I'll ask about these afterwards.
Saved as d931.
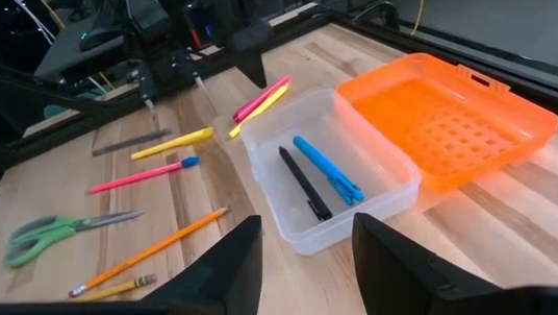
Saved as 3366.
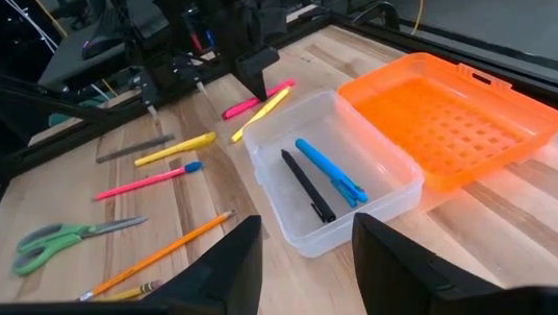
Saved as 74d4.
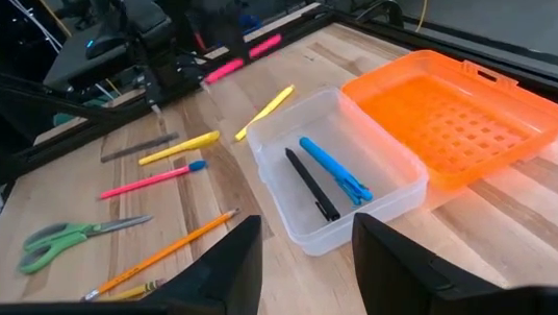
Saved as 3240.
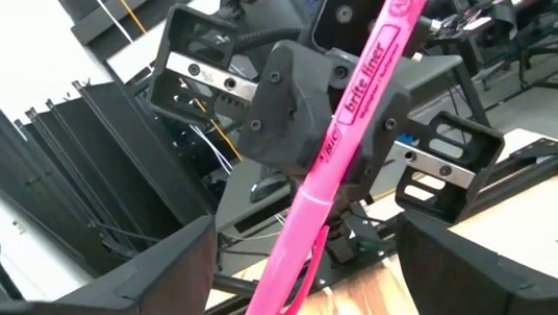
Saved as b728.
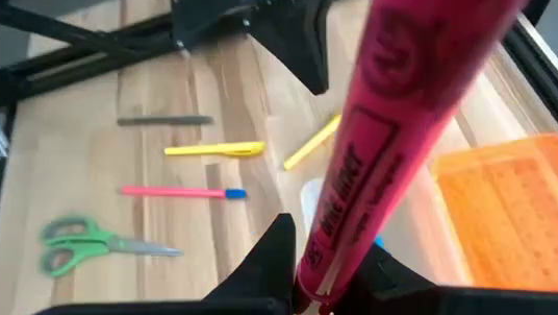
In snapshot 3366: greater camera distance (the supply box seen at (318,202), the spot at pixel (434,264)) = supply box seen at (318,202)
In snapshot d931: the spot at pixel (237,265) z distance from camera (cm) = 6.8
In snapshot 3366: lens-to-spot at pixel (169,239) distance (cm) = 37.7
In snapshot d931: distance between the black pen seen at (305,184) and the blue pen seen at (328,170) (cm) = 2.8
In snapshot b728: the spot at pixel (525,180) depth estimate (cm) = 34.8
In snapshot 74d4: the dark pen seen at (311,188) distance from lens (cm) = 35.8
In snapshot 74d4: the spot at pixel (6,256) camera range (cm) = 45.5
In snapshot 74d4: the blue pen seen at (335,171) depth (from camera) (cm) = 35.3
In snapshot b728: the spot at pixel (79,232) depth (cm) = 42.0
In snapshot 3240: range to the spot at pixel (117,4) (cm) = 303.4
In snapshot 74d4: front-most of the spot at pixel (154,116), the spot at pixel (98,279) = spot at pixel (98,279)
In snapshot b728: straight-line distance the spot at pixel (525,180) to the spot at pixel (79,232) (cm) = 52.0
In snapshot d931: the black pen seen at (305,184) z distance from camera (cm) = 36.0
